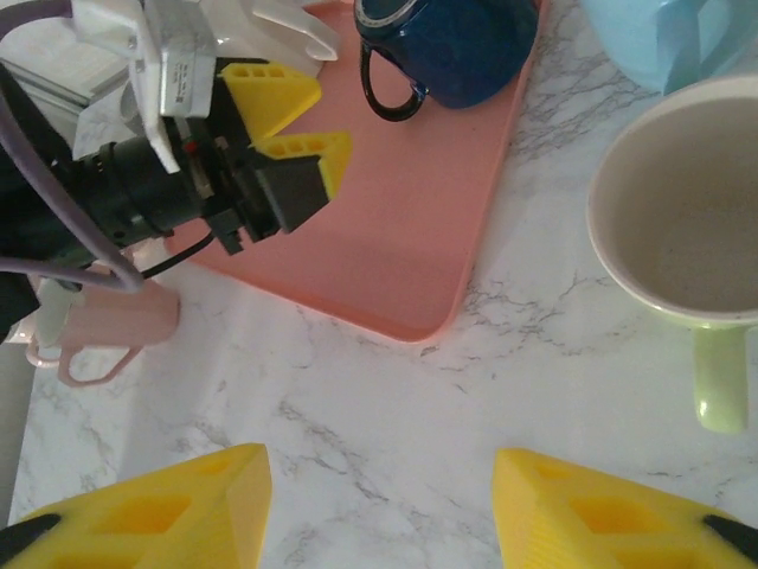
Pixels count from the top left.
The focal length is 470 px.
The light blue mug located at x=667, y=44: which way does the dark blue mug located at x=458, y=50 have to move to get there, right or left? Right.
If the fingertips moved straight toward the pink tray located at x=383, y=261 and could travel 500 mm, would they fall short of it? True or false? False.
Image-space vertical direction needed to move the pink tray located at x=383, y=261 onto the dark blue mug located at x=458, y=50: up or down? Up.
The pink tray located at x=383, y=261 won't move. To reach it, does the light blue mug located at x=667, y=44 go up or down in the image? Down.
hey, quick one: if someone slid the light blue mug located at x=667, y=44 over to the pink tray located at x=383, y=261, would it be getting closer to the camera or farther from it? Farther.
